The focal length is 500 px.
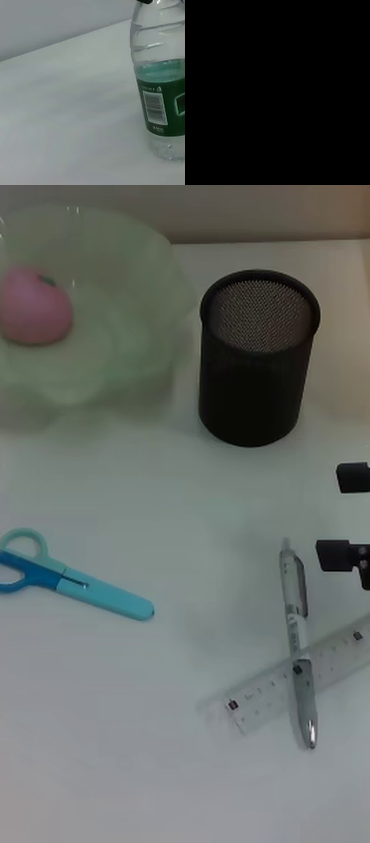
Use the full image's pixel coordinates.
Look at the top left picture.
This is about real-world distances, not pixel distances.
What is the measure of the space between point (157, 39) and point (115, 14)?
50.3 cm

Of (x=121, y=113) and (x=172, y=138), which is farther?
(x=121, y=113)

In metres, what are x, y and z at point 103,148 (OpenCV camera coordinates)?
(0.012, 0.057, 0.510)

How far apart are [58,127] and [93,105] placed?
0.06 meters

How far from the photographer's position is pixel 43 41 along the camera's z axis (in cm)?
88.2

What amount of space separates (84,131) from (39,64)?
265 mm

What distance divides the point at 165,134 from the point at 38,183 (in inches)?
5.13

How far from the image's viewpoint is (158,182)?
43.6 cm

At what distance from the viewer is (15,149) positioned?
0.55 metres

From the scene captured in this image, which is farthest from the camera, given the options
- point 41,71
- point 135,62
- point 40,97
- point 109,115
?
point 41,71

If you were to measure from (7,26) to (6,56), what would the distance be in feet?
0.17

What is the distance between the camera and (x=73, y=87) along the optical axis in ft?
2.21

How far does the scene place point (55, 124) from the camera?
58.4 cm

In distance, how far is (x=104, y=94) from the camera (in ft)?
2.06

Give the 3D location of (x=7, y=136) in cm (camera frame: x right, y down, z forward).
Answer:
(-9.9, 5.1, 58.4)

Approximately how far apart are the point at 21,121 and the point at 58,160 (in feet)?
0.40

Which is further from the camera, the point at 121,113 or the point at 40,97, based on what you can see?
the point at 40,97

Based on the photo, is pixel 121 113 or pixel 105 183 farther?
pixel 121 113

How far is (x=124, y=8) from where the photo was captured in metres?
0.91

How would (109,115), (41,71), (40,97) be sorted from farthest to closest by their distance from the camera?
(41,71), (40,97), (109,115)

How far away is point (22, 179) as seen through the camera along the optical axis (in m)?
0.49

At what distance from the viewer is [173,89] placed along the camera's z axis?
0.42 metres

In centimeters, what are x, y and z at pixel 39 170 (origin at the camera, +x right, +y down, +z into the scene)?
(-5.3, 7.7, 49.7)
